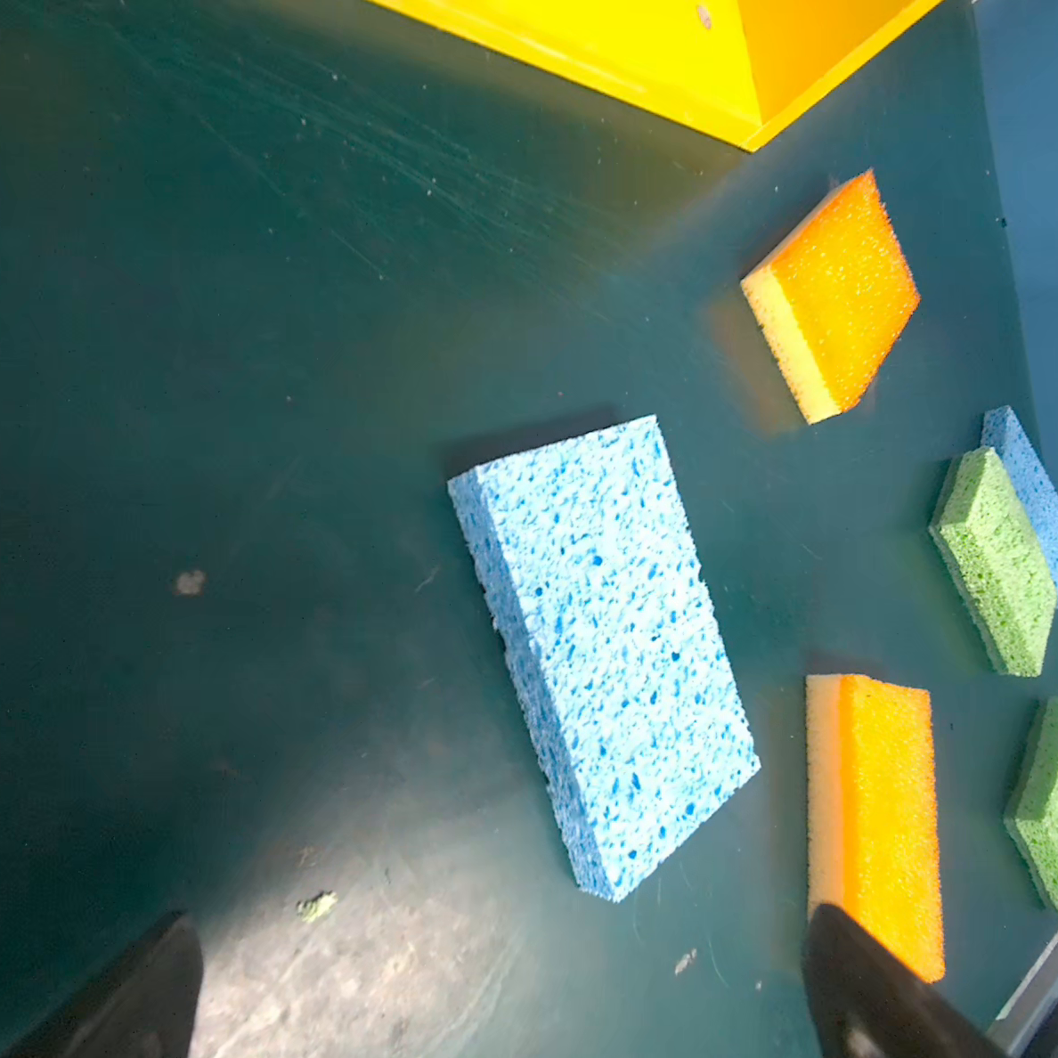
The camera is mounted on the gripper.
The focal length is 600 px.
Operator: After a horizontal flip of the image, would the green sponge located at column 980, row 528 sit on the left side of the blue sponge located at column 570, row 514?
Robot: yes
Operator: If the arm slides the small orange sponge located at column 831, row 291 to the right in the image, does that move it toward or away from the blue sponge located at column 570, row 514?
Robot: away from
Operator: Scanning this photo from top to bottom, which of the small orange sponge located at column 831, row 291 or the green sponge located at column 980, row 528 do you reach last?
Robot: the green sponge
Operator: Which half of the photo could be discarded by mistake without losing the small orange sponge located at column 831, row 291, right or left?
Robot: left
Operator: If a depth image from this camera shows near things brighter, would the green sponge located at column 980, row 528 appear brighter than the blue sponge located at column 570, row 514?
Robot: no
Operator: Sweeping your gaze down the frame from its upper edge, which would you notice first, the small orange sponge located at column 831, row 291 or the blue sponge located at column 570, row 514?
Robot: the small orange sponge
